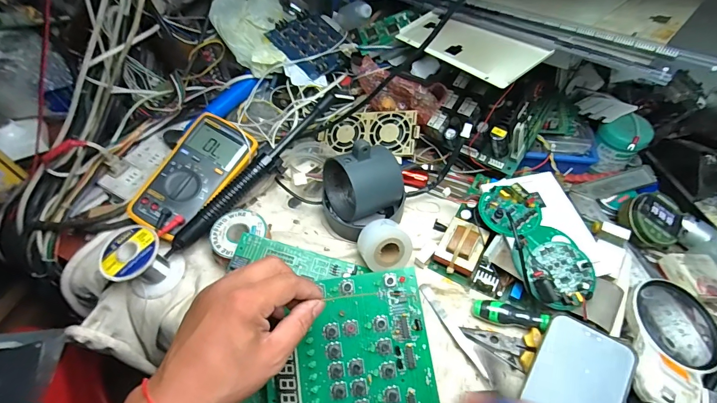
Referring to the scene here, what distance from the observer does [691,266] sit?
0.432m

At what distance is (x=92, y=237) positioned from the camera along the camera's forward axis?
492 mm

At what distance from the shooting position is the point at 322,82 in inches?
22.70

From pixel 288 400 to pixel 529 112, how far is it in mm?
447

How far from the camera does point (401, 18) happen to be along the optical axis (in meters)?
0.533

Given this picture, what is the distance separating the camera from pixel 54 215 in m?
0.502

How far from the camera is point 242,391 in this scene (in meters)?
0.258

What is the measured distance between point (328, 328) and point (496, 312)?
184 millimetres

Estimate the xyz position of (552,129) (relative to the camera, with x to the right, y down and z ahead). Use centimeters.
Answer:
(25.8, -9.6, 49.4)

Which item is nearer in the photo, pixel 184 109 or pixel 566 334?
pixel 566 334

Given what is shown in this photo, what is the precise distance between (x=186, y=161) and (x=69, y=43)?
1.215 feet

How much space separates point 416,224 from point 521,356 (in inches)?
7.72

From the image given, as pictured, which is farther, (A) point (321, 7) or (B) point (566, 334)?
(A) point (321, 7)

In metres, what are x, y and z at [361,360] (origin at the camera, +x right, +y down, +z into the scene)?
(0.003, 0.154, 0.359)

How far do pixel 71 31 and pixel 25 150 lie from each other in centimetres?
21.7

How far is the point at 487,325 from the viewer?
416 millimetres

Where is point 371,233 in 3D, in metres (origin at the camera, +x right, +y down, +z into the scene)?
(0.016, 0.038, 0.433)

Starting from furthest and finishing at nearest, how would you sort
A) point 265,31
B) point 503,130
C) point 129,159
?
point 265,31 → point 129,159 → point 503,130

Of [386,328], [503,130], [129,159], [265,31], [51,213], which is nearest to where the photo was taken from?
[386,328]

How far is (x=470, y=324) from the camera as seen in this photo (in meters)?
0.420

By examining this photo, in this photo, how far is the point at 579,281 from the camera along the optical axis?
0.396 meters

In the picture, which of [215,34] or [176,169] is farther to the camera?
[215,34]

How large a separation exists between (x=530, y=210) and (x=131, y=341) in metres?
0.511
